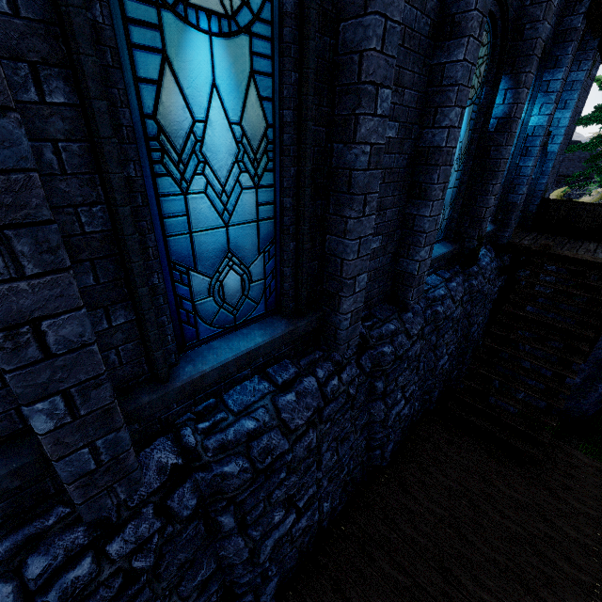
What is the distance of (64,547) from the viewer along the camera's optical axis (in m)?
2.27

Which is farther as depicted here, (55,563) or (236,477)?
(236,477)

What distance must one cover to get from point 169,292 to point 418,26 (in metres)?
4.20

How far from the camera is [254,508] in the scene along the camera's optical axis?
11.2 feet

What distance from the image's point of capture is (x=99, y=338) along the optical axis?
2.27 m

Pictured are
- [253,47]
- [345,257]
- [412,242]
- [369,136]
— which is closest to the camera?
[253,47]

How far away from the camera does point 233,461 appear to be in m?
3.09

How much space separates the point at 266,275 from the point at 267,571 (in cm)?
377

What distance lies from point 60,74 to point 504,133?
7293mm

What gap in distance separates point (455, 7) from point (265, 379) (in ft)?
16.8

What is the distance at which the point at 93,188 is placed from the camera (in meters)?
1.93

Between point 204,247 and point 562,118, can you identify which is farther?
point 562,118

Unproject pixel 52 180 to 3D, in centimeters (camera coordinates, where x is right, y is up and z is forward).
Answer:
(-147, 71, 178)

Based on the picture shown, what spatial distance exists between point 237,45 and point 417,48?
2.65 meters

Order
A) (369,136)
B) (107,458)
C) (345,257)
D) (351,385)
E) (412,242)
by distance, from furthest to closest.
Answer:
(412,242), (351,385), (345,257), (369,136), (107,458)

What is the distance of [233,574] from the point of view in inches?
140

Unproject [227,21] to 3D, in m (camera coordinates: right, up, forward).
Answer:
(-0.54, 2.05, 2.21)

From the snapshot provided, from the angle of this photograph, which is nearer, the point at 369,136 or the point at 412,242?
the point at 369,136

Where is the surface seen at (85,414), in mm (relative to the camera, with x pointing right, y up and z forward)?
(-1401, -736, 1954)

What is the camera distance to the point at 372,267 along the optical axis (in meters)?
4.79

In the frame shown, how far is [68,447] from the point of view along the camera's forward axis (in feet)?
6.40

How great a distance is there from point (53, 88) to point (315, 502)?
17.1 feet

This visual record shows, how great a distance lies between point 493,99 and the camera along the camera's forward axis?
223 inches
